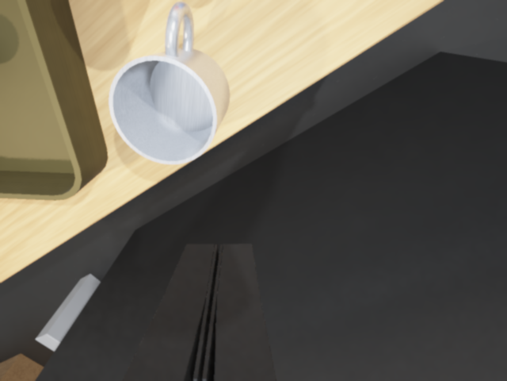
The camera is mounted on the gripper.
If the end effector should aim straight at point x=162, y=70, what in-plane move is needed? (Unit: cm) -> 8.0 cm to the left and 2.3 cm up should do it.
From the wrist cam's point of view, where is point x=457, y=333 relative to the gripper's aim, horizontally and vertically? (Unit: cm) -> Go 25.9 cm to the right and 26.0 cm down.
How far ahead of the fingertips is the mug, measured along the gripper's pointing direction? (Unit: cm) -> 24.5 cm from the fingertips.
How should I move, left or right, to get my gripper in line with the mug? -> From what I can see, left.
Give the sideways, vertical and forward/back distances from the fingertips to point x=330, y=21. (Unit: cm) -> Travel 8.3 cm to the right, 6.6 cm up and 24.0 cm forward.
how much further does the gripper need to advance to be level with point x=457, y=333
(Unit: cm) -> Estimated 14.2 cm.
